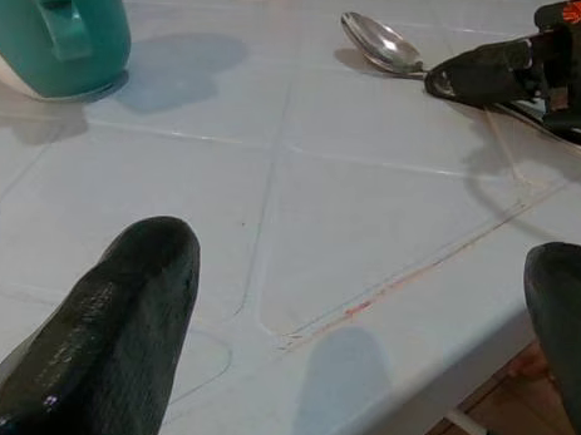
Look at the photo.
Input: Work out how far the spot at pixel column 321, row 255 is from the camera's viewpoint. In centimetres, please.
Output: 19.0 centimetres.
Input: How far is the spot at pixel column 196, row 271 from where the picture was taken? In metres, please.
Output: 0.105 metres.
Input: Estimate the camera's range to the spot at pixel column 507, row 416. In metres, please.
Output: 0.901 metres.
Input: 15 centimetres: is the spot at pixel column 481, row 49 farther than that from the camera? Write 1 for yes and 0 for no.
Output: 1
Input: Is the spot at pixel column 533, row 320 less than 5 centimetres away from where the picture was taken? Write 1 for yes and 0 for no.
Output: 0
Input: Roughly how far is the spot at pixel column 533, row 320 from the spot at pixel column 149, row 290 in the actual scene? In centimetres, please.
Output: 7.1 centimetres.
